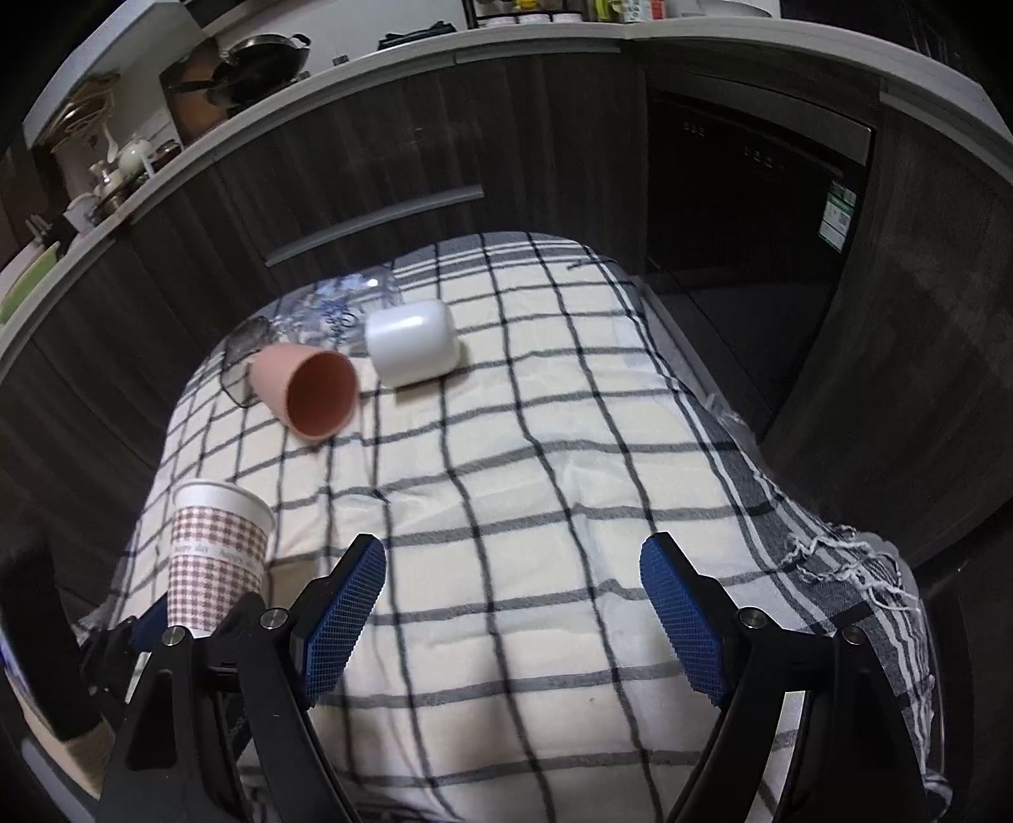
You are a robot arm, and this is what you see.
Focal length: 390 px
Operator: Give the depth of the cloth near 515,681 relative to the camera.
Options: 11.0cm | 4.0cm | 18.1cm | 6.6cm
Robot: 18.1cm
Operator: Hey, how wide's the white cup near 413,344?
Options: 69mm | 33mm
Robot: 69mm
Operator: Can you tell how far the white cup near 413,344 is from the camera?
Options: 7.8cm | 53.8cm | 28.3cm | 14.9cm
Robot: 28.3cm
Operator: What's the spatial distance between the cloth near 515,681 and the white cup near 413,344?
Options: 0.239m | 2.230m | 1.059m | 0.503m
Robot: 0.239m
